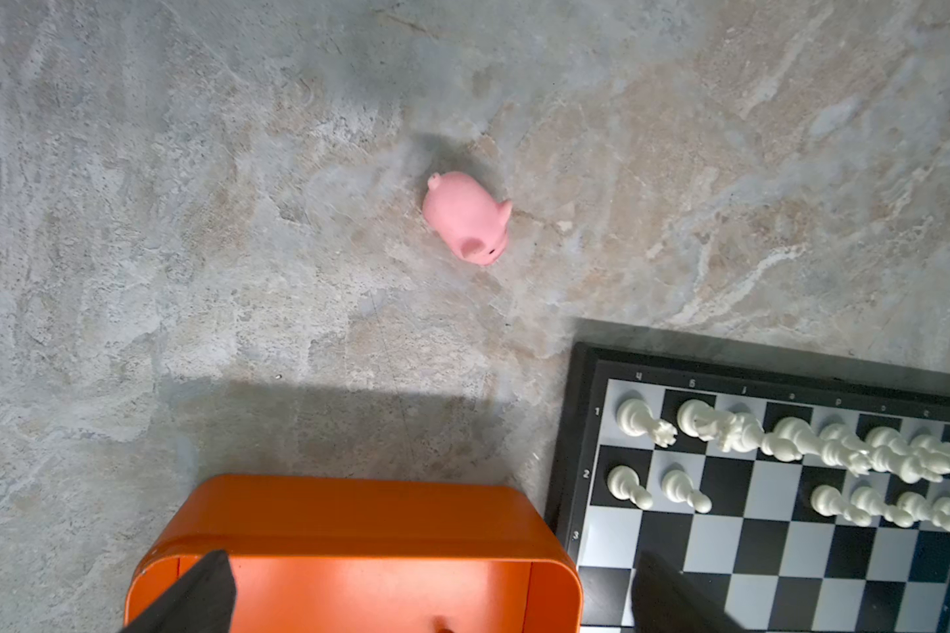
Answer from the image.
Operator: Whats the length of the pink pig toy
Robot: The longest measurement of the pink pig toy is around 4.4 cm.
